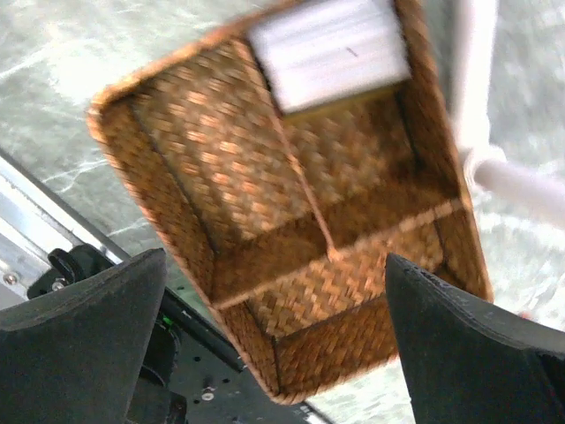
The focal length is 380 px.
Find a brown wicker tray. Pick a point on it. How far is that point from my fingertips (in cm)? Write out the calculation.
Where the fingertips would meet: pixel (273, 259), depth ≈ 14.9 cm
Brown wicker tray: pixel (281, 200), depth ≈ 31.7 cm
Ahead = object depth − fingertip depth = 31.7 − 14.9 = 16.8 cm
Right of the fingertips ≈ -0.1 cm
Down from the fingertips ≈ -2.9 cm
Total distance = √(ahead² + right² + down²) = √(16.8² + (-0.1)² + (-2.9)²) = 17.0 cm
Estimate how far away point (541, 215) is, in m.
0.218
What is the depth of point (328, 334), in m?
0.352
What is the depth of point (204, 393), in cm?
38.2
